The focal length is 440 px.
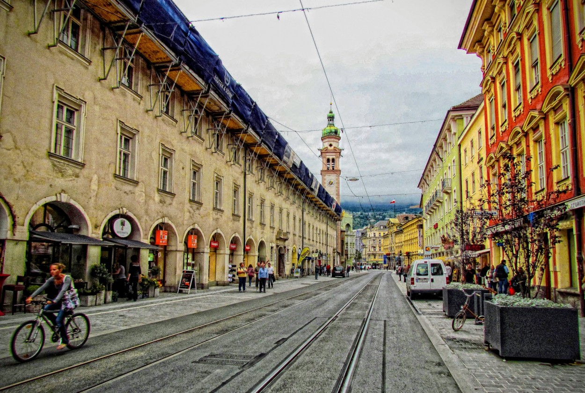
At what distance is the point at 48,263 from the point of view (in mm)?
14727

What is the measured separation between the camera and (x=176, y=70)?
21.6 metres

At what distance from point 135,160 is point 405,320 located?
43.5 feet

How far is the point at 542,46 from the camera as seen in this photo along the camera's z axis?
16.5 m

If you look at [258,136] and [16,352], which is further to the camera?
[258,136]

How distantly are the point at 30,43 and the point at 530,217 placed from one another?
595 inches

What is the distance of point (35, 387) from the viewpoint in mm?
6000

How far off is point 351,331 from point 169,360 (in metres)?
5.09

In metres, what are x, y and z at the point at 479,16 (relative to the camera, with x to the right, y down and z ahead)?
(9.73, -9.33, 22.70)

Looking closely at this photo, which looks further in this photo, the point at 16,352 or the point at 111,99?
the point at 111,99

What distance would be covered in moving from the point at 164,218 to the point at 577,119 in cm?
1764

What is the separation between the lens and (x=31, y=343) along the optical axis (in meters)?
7.74

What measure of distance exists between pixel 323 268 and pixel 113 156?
51397 mm

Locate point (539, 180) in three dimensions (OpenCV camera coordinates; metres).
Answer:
(9.76, -0.65, 17.30)

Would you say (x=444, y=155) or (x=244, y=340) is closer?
(x=244, y=340)

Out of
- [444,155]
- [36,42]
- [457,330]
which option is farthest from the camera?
[444,155]

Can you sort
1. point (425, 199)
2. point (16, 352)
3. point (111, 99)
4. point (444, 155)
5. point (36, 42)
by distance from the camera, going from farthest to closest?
point (425, 199), point (444, 155), point (111, 99), point (36, 42), point (16, 352)

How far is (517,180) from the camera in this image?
33.9 ft

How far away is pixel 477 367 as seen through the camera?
739 centimetres

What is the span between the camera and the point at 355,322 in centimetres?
1284

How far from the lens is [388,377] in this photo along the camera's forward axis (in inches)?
268

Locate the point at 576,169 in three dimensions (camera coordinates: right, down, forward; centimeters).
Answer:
(897, -86, 1381)

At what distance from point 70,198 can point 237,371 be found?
438 inches
